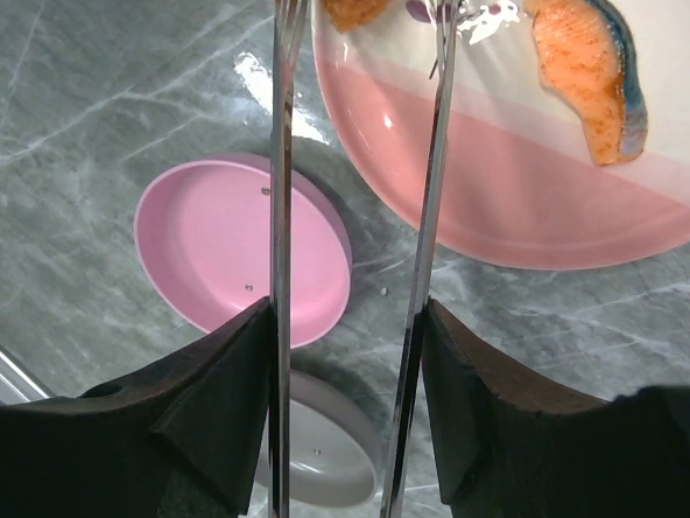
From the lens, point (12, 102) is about 10 inches away.
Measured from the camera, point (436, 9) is 7 inches away.
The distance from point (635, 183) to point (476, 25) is 4 inches.
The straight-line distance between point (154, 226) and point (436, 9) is 7 inches.
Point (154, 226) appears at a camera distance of 9 inches.
